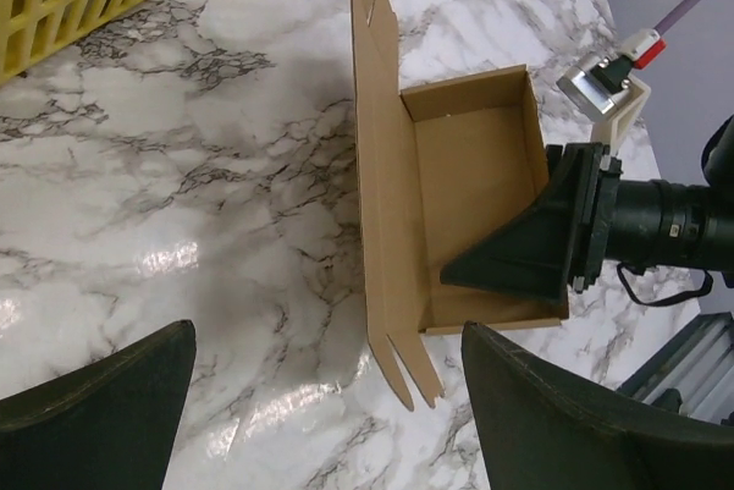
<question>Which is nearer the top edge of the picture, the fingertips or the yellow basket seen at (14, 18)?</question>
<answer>the yellow basket seen at (14, 18)</answer>
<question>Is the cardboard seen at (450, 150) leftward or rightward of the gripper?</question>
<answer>right</answer>
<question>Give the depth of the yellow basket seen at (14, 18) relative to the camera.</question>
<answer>18.9 cm</answer>
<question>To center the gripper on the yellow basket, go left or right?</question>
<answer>left</answer>
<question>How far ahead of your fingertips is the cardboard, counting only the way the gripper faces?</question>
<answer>22.6 cm</answer>
